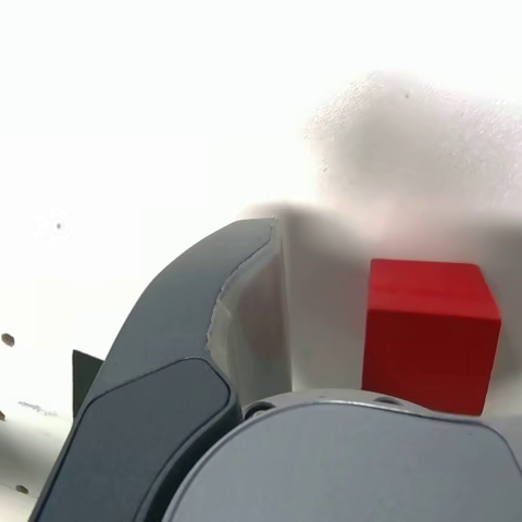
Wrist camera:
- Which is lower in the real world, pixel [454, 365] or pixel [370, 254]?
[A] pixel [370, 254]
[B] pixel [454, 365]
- A
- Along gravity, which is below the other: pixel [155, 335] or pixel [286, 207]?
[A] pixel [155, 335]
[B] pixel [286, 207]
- B
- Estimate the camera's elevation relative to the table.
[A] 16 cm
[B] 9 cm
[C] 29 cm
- A
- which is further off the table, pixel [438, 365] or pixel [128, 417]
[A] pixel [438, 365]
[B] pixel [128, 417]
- B
